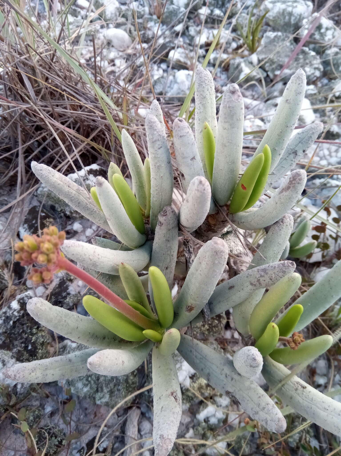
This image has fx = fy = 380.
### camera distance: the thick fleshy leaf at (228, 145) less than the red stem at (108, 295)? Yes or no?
no

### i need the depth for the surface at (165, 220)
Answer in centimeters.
Roughly 27.4 cm from the viewpoint.

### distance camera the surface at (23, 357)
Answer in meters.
Approximately 0.376 m.

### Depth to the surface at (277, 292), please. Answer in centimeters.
Around 27.9 cm.

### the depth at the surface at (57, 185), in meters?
It's about 0.292 m away.

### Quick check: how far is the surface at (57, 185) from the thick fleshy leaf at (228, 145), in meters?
~0.131 m

